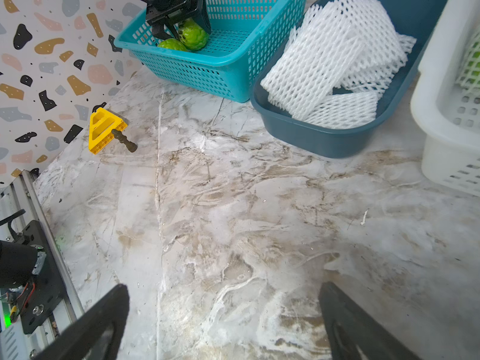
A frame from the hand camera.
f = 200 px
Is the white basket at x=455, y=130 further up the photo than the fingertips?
Yes.
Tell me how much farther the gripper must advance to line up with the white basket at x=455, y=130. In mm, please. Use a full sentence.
The forward offset of the white basket at x=455, y=130 from the gripper's fingertips along the approach axis is 67 mm.
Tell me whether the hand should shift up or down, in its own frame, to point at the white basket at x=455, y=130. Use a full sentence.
To aim directly at the white basket at x=455, y=130, the end effector must shift, in its own frame, up.
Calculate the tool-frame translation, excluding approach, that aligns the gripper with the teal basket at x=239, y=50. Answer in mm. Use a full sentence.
In the end effector's frame, pointing the fingers straight at the teal basket at x=239, y=50 calls for a shift of 16 mm right and 109 mm up.
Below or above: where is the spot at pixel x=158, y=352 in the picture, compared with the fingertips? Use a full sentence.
In the picture, the spot at pixel x=158, y=352 is below the fingertips.
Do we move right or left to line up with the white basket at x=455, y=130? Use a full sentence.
Horizontally, the white basket at x=455, y=130 is offset from the gripper to the right.
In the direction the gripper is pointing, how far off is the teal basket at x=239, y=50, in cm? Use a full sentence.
The approach-axis offset between the TCP and the teal basket at x=239, y=50 is 23.1 cm.
